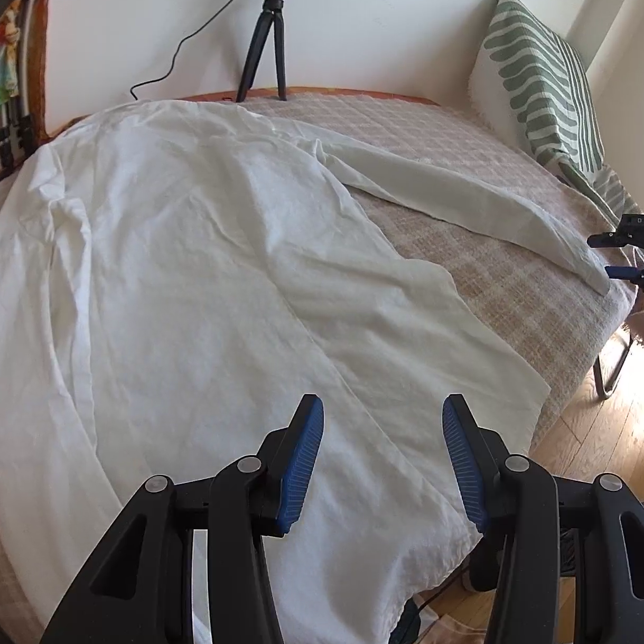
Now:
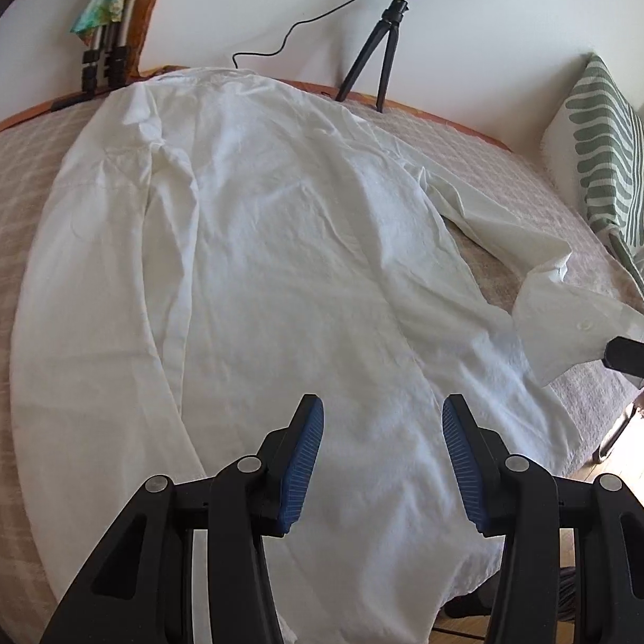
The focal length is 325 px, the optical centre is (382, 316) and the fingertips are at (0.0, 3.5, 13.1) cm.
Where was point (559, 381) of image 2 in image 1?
[510, 326]
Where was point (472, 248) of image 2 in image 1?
[385, 207]
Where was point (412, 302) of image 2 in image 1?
[304, 279]
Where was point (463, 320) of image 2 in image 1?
[367, 285]
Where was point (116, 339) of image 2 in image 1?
[37, 388]
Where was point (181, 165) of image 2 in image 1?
[75, 213]
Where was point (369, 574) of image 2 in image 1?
[287, 577]
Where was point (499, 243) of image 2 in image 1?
[418, 196]
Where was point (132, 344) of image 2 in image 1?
[47, 389]
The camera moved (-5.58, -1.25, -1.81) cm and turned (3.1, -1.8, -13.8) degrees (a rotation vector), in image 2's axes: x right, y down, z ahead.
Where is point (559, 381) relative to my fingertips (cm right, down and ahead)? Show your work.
Same point in image 1: (510, 326)
Lens distortion: too large to triangulate
Estimated depth ≈ 25.3 cm
Right of the camera ≈ 15.6 cm
Down from the camera ≈ 5.8 cm
From the fingertips = (right, down, depth) − fingertips = (15.6, 5.8, 25.3) − (0.0, 3.5, 13.1) = (15.6, 2.3, 12.2) cm
Would closing now pinch that exact spot? no
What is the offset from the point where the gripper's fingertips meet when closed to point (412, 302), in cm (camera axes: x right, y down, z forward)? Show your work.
Same point in image 1: (304, 279)
Lens distortion: small
Without the rotation = (304, 279) rotated by (-3.1, 1.8, 13.8) degrees = (324, 281)
Parallax in x = 324 − 412 = -88 px
Pixels from centre = 324 − 382 = -58 px
Depth = (focal length × move right − pixels from centre × move ahead) ÷ parallax = (325 × (-5.58) − (-58) × (-1.81)) ÷ (-88) = (-1813.5 − 104.98) ÷ (-88) = -1918.48 ÷ (-88) = 21.8 cm
Right of the camera = (x − centre x) × depth ÷ focal length = (412 − 382) × 21.8 ÷ 325 = 2.0 cm
Down from the camera = (y − centre y) × depth ÷ focal length = (302 − 316) × 21.8 ÷ 325 = -0.9 cm
From the fingertips = (right, down, depth) − fingertips = (2.0, -0.9, 21.8) − (0.0, 3.5, 13.1) = (2.0, -4.4, 8.7) cm
Would closing now pinch that exact spot? no
